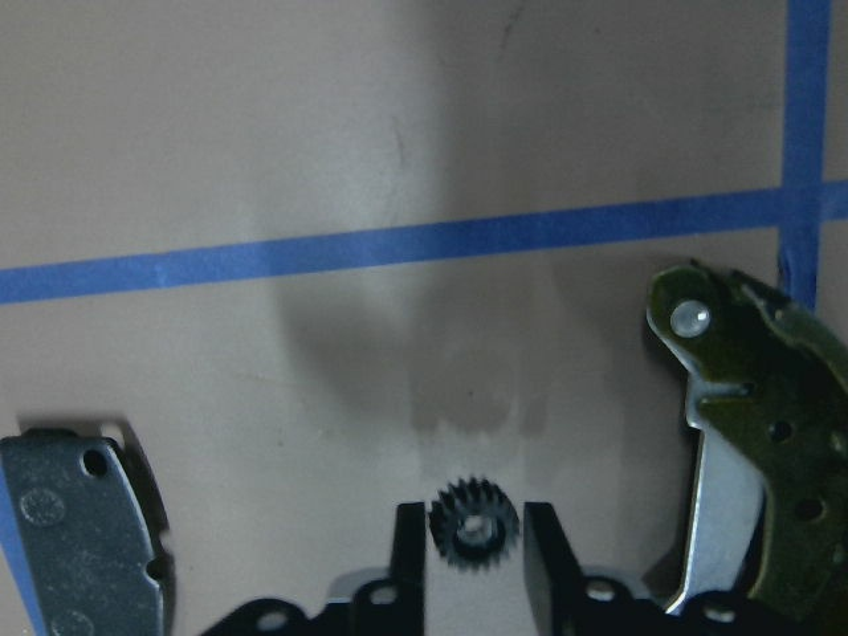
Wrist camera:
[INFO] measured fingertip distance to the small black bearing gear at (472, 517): 0.008 meters
